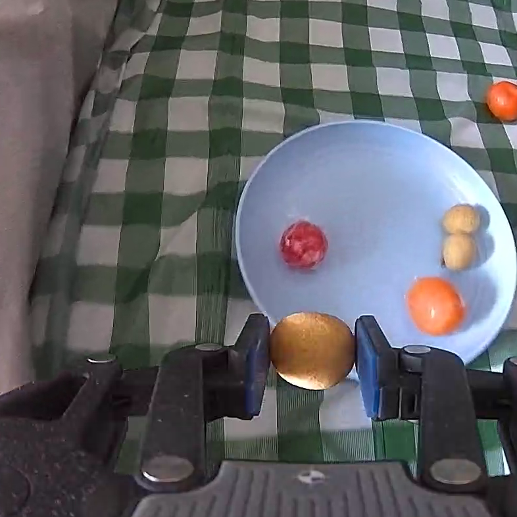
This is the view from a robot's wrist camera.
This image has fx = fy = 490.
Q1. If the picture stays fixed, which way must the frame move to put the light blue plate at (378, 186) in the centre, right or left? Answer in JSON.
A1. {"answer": "right"}

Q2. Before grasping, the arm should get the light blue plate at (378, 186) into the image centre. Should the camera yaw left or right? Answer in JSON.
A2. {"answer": "right"}

